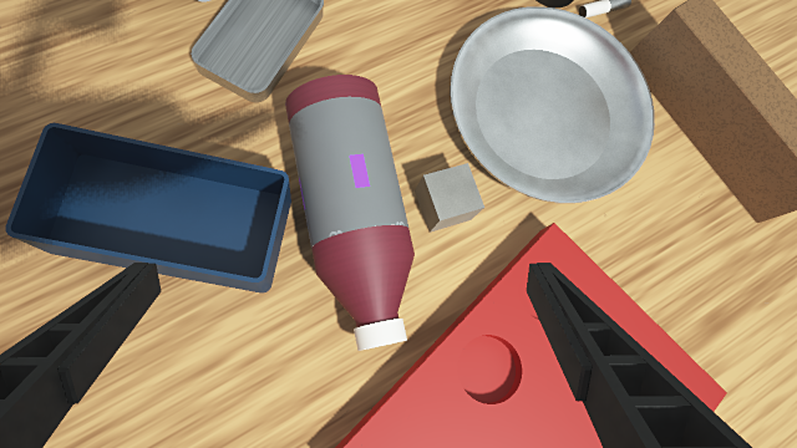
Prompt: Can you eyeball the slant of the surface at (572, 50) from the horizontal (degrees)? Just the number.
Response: 26

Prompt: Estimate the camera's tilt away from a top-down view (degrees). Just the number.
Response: 17

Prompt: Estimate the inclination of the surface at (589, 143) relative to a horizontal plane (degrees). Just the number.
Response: 0

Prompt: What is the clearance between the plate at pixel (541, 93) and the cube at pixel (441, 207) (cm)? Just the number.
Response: 1.2

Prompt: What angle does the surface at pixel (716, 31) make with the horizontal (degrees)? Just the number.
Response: 0

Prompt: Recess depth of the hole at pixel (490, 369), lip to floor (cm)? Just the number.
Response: 1.2

